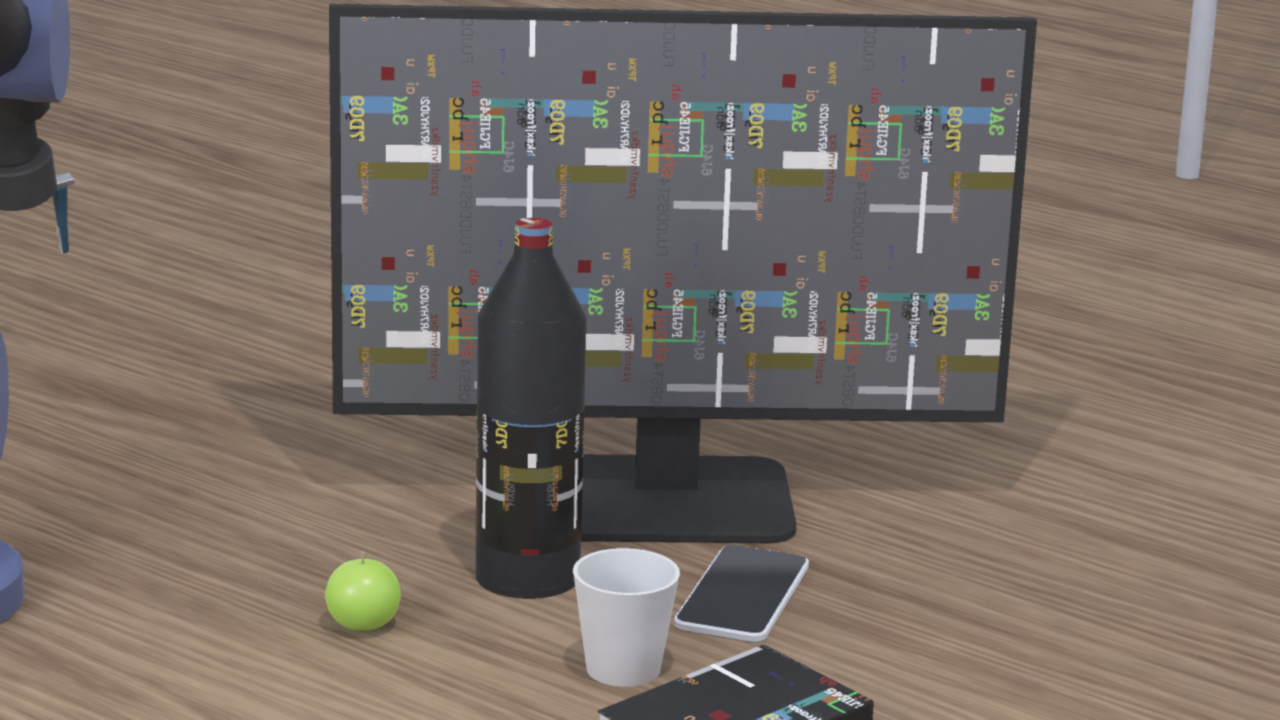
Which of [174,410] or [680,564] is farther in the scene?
[174,410]

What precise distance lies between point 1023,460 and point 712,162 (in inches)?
17.96

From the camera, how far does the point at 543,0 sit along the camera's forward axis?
419.8cm

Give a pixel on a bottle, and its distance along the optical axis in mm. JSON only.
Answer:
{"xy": [530, 424], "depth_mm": 2307}

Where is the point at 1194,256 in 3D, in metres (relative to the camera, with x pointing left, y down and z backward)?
(-0.621, -0.116, -3.218)

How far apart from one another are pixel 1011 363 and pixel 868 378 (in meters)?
0.421

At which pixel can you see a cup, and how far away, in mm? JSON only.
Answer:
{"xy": [625, 613], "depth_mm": 2192}

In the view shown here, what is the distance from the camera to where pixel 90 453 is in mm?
2614

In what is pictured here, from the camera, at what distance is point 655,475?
8.357 ft

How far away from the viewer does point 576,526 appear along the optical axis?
2.368m

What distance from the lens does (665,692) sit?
214.6 cm

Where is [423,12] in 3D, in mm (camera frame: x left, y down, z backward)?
(179, -287, -2375)

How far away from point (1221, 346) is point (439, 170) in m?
0.945

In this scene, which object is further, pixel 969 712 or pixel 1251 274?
pixel 1251 274

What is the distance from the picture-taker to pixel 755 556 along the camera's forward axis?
2.433m

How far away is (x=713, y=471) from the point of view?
2.593 meters

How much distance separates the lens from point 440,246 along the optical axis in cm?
245.0

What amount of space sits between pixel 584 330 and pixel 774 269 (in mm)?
231

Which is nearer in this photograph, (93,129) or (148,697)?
(148,697)
